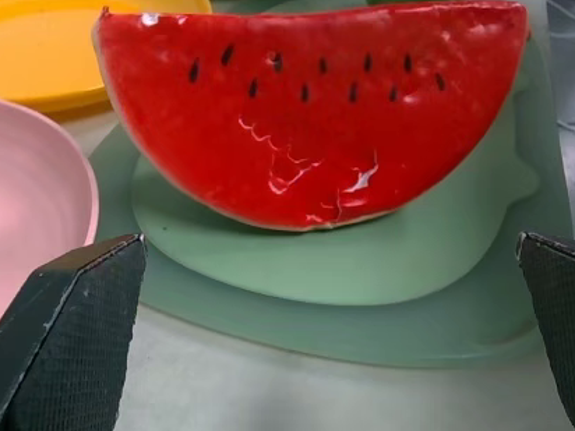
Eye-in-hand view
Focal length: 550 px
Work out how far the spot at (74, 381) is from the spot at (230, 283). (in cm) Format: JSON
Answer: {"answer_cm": 12.4}
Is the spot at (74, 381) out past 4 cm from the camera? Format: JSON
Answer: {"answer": true}
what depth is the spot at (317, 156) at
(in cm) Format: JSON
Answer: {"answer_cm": 19.9}
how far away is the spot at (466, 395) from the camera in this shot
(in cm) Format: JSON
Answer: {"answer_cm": 16.9}
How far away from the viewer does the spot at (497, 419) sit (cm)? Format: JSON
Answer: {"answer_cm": 16.4}
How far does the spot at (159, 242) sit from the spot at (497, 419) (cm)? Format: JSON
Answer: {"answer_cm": 12.9}
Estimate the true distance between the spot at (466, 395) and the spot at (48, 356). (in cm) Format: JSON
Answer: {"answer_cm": 14.0}
